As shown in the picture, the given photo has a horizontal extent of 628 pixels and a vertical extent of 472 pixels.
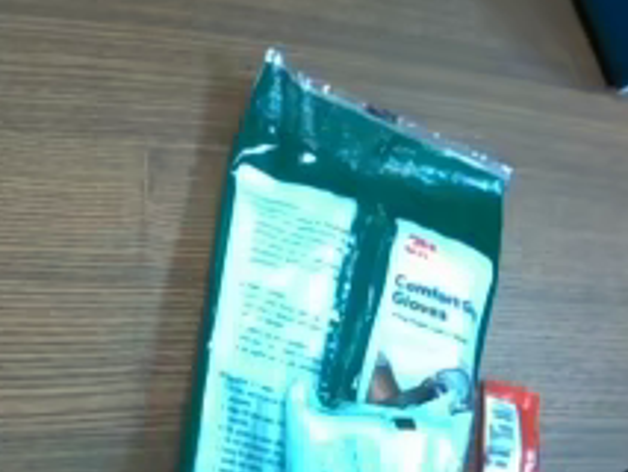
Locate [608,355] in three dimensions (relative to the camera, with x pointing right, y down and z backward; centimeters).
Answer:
(13.0, 5.4, -47.8)

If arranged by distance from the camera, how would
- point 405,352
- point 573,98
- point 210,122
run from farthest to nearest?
point 573,98 → point 405,352 → point 210,122

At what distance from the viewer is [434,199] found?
412 mm

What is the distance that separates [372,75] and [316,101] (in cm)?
4.2

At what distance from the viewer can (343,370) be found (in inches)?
14.58

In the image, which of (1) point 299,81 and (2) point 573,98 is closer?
(1) point 299,81

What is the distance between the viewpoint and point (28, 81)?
1.055 ft

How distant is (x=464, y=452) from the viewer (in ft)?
1.323

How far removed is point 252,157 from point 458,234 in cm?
10.2

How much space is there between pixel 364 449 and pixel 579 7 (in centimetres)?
26.7

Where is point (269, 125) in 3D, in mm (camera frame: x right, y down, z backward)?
(-18, -42, -367)

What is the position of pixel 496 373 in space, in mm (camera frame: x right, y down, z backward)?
(74, 58, -435)

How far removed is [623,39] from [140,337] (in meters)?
0.278

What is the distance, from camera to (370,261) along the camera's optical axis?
382 millimetres

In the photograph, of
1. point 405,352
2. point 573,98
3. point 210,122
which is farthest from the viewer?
point 573,98

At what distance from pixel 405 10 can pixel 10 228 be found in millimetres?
206

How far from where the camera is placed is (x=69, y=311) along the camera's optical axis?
32.2 cm

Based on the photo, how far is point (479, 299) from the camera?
419 mm

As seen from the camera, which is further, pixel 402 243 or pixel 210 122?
pixel 402 243

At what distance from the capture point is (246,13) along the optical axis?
0.380 meters

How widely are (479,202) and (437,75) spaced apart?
0.058 metres

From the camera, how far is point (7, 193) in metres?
0.313

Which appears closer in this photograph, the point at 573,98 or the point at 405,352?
the point at 405,352
